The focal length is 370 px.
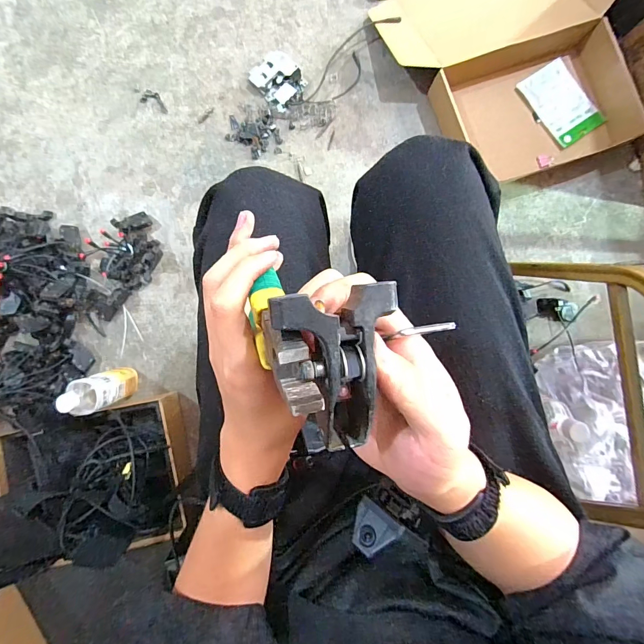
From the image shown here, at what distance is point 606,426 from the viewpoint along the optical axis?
0.835 m

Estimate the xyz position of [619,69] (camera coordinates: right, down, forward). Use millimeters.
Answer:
(616, -534, 756)

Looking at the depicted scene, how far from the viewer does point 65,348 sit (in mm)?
779

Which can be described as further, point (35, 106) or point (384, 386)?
point (35, 106)

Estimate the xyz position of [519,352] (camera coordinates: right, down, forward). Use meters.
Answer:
(0.174, 0.023, 0.348)

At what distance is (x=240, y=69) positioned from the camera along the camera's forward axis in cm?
79.0

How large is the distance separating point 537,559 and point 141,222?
84.3 centimetres

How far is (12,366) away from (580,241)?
1293 mm

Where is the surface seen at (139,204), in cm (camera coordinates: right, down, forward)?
(-43.1, -28.3, 80.9)

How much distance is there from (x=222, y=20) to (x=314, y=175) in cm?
43.6

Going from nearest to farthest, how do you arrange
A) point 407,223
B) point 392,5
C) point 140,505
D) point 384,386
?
point 384,386
point 407,223
point 140,505
point 392,5

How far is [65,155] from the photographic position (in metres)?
0.794

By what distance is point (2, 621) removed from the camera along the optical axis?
0.725 meters

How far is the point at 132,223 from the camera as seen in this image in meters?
0.776

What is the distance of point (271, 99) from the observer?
787 mm

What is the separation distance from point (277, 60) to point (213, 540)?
2.929 ft

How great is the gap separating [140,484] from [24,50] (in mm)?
1042

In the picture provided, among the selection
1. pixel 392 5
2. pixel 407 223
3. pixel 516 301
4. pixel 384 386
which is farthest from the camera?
pixel 392 5

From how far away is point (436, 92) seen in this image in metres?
0.769

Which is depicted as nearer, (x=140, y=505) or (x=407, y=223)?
(x=407, y=223)

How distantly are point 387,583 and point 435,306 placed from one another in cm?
23.6

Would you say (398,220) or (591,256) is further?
(591,256)

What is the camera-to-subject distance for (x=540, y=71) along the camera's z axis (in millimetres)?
814
